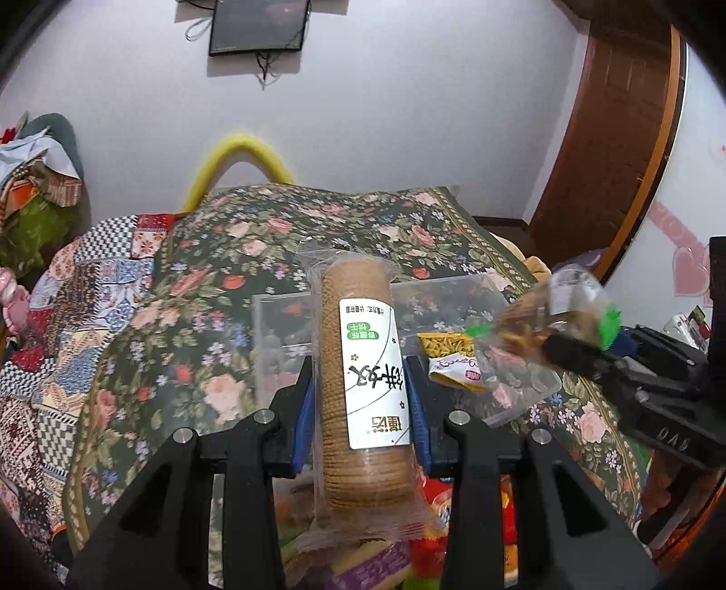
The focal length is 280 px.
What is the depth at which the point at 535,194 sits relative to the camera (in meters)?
1.851

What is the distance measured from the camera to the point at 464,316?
1.142 ft

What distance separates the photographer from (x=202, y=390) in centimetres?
23.0

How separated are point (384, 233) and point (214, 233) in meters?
0.292

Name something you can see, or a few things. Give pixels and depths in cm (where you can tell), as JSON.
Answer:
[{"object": "floral cover", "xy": [272, 227], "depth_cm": 41.0}, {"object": "yellow packet", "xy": [447, 352], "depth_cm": 27.5}, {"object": "patchwork quilt", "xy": [68, 295]}, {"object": "wooden door", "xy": [613, 136]}, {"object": "clear plastic bin", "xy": [272, 336]}]

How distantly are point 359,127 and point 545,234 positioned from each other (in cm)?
163.9

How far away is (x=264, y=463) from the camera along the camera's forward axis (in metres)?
0.060

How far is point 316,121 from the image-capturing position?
1121 millimetres

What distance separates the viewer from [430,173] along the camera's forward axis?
1.526 m

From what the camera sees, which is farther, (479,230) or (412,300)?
(479,230)

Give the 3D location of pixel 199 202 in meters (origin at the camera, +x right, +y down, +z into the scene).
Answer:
(-0.815, -0.450, 1.156)

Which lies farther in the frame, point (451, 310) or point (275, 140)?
point (275, 140)

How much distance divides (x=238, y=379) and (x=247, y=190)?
0.484 meters

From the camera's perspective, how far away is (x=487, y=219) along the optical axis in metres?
1.941

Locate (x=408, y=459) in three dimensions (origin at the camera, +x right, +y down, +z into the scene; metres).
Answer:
(0.015, 0.058, 0.084)

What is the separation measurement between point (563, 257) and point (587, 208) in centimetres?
43.6

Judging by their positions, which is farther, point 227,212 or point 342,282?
point 227,212

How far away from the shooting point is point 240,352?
27.3 centimetres
